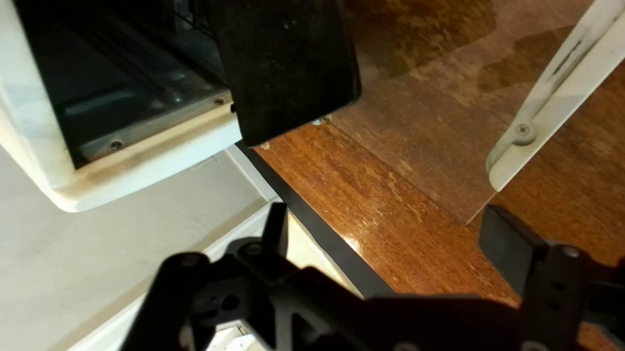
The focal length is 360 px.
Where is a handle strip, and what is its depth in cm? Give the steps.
Pixel: (552, 102)
Endpoints: (538, 80), (577, 108)
Span in the image = √((577 - 538)² + (108 - 80)²) = 48 px
Physical span ≈ 2.4 cm
Depth = focal length · physical span / span in the image = 360 · 2.4 / 48 = 18.0 cm
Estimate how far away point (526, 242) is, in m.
0.12
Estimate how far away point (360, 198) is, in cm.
34.3
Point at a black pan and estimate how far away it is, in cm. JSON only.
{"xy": [287, 73], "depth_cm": 18.0}
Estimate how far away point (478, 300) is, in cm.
9.5
